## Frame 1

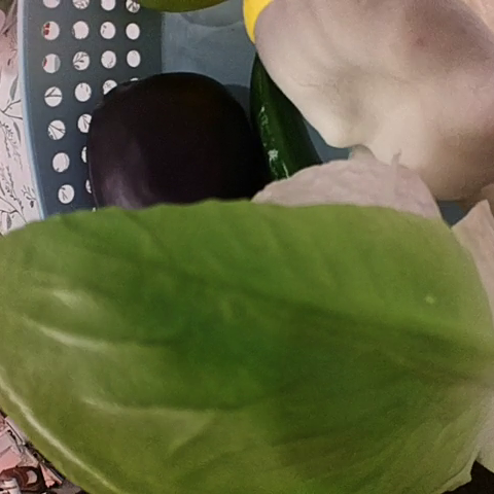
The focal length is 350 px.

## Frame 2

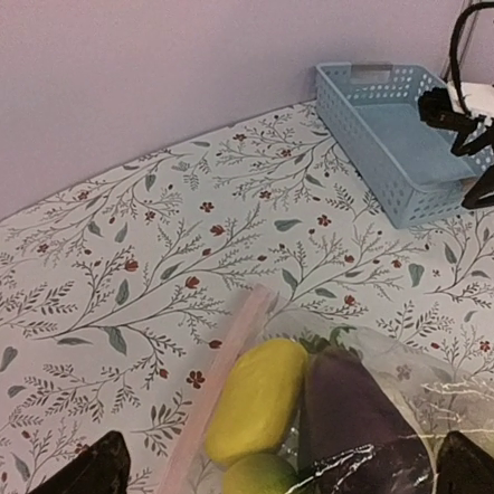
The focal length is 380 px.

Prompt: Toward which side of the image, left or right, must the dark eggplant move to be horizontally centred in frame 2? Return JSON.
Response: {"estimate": "left"}

